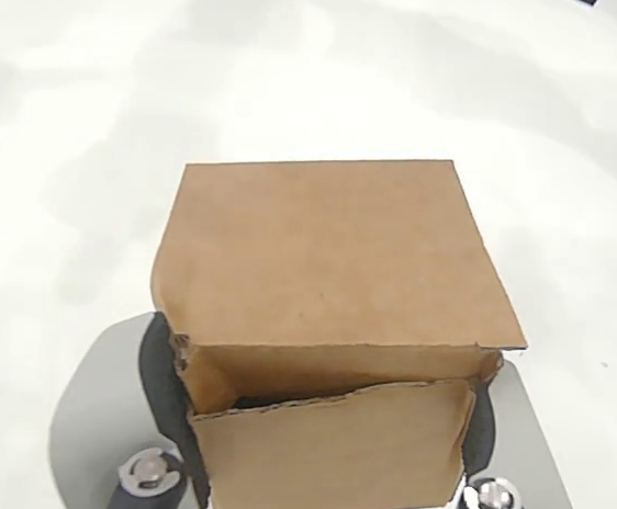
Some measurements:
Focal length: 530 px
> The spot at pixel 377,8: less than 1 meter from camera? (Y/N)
Y.
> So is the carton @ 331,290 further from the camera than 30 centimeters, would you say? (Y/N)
N.
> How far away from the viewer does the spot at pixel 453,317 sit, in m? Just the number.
0.109
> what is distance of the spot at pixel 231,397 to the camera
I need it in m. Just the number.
0.112
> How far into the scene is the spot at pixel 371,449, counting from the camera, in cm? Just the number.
11.9
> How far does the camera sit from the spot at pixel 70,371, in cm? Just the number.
23.2
